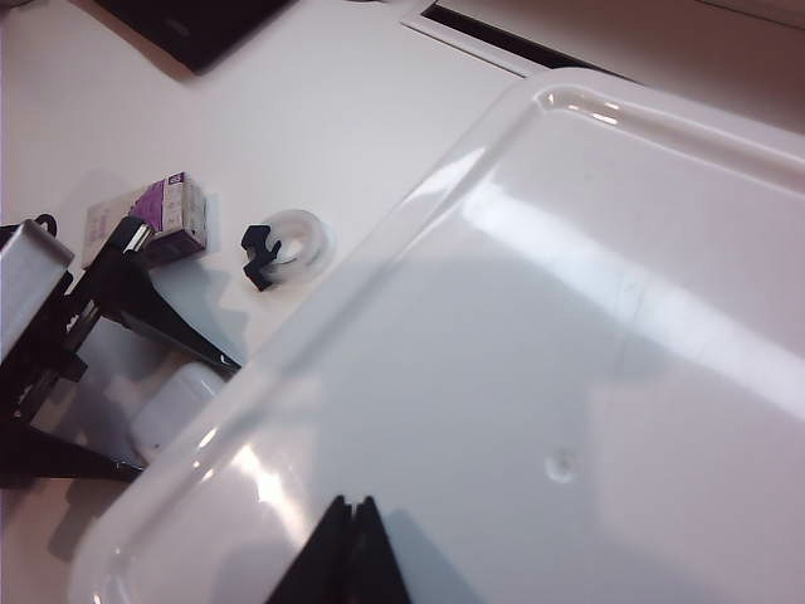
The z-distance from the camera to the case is 0.307 metres.
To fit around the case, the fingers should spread 0.025 metres.
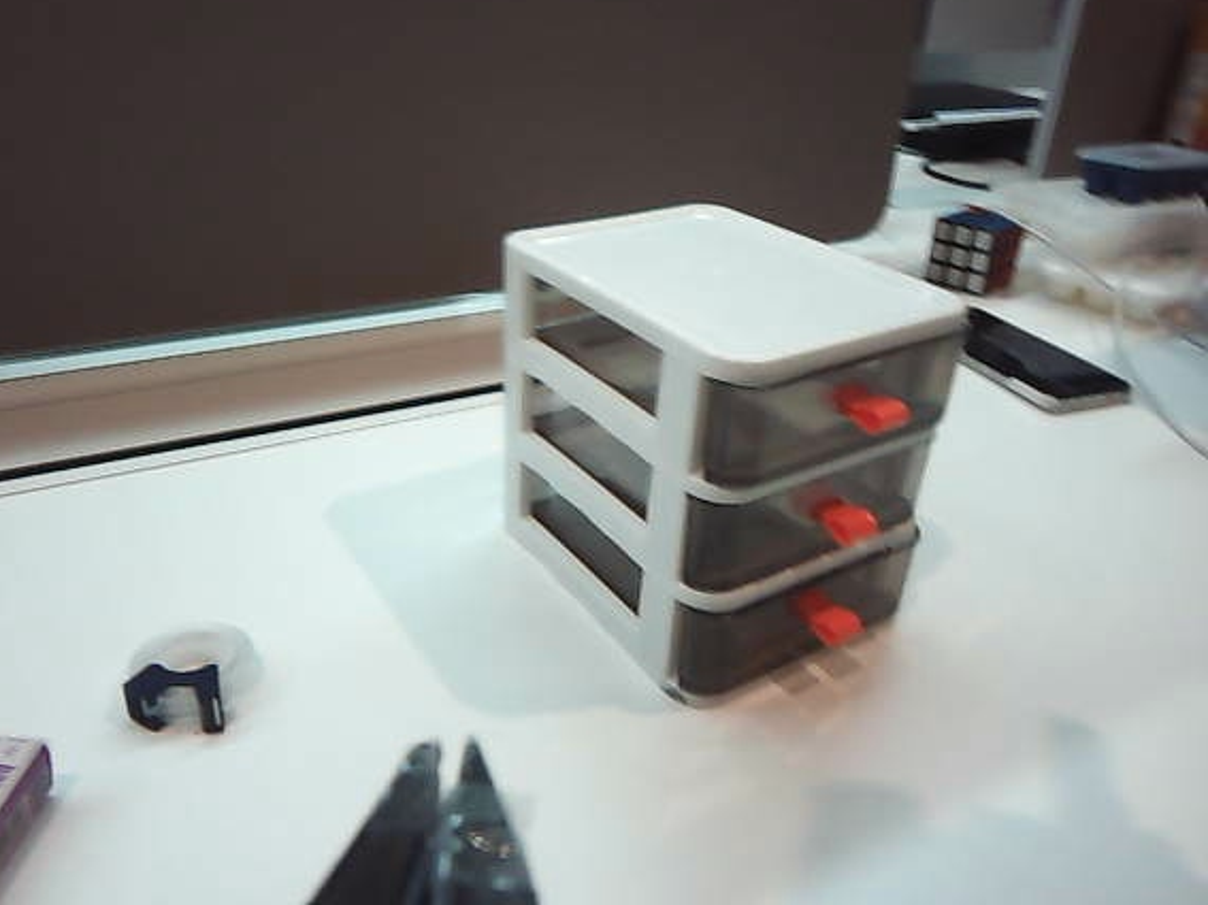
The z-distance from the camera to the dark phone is 0.704 metres.
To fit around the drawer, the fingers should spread 0.196 metres.
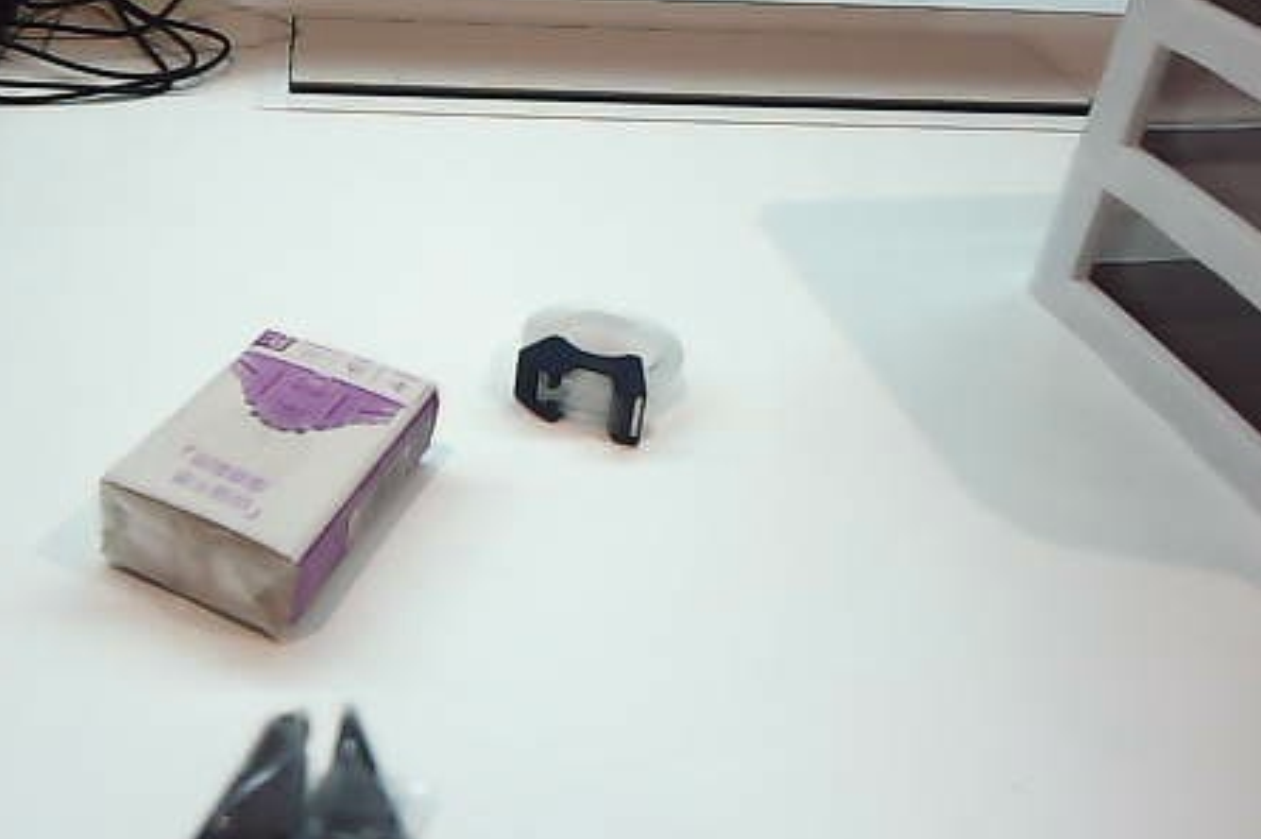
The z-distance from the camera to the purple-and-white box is 0.298 metres.
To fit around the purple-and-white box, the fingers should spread 0.058 metres.
